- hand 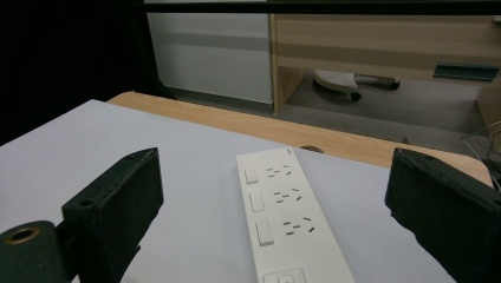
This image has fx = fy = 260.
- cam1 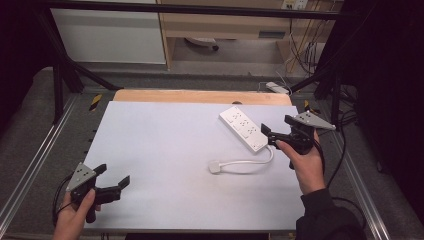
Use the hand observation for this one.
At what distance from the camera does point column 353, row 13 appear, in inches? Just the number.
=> 35.5
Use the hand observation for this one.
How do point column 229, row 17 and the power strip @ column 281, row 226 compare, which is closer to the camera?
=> power strip @ column 281, row 226
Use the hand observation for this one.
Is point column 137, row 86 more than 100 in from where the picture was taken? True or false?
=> false
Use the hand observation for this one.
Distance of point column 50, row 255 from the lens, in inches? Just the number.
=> 2.0
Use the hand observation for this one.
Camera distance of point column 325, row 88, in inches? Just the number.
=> 77.6
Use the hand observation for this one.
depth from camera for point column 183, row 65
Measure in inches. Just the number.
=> 72.1
